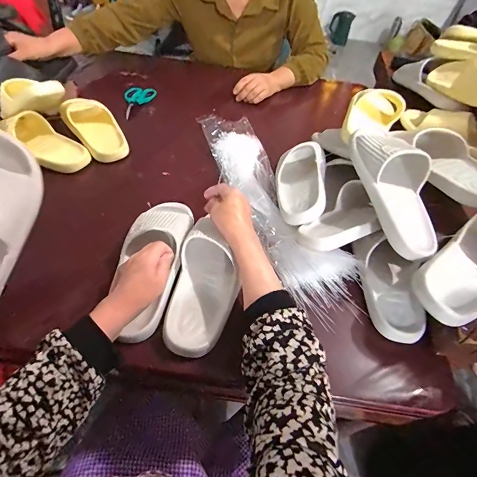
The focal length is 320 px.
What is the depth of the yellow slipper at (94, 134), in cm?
75.4
